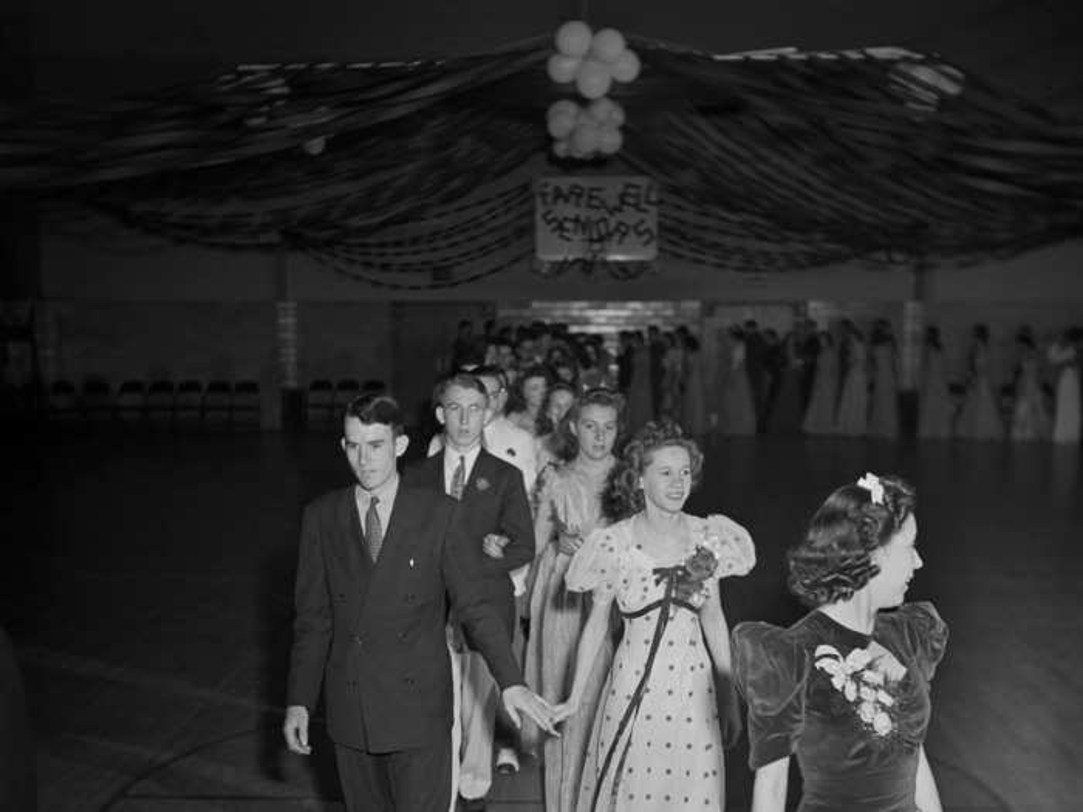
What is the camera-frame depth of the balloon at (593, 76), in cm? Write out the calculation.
Edge pixels: (593, 59), (593, 99)
Physical span parallel to the image plane ≈ 25.6 cm
Apparent span = 99 - 59 = 40 px
Focal length ≈ 1130 px
Distance = focal length * physical span / apparent span = 1130 * 25.6 / 40 = 723.2 cm
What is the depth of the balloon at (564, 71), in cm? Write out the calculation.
Edge pixels: (546, 65), (581, 65)
Physical span parallel to the image plane ≈ 21.7 cm
Apparent span = 581 - 546 = 35 px
Distance = focal length * physical span / apparent span = 1130 * 21.7 / 35 = 700.6 cm
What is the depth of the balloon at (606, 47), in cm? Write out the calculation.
Edge pixels: (591, 45), (627, 45)
Physical span parallel to the image plane ≈ 22.2 cm
Apparent span = 627 - 591 = 36 px
Distance = focal length * physical span / apparent span = 1130 * 22.2 / 36 = 696.8 cm
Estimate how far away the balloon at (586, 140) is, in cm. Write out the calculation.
Edge pixels: (584, 122), (584, 158)
Physical span parallel to the image plane ≈ 27.8 cm
Apparent span = 158 - 122 = 36 px
Distance = focal length * physical span / apparent span = 1130 * 27.8 / 36 = 872.6 cm
